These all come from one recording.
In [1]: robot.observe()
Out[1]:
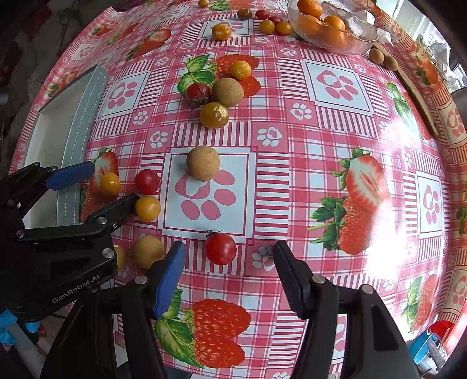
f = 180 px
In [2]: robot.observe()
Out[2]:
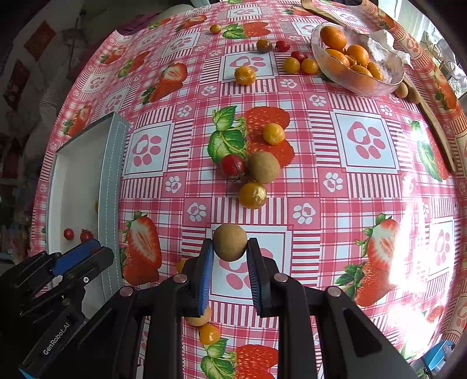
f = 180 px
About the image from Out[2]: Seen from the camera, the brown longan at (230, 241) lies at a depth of 111 mm.
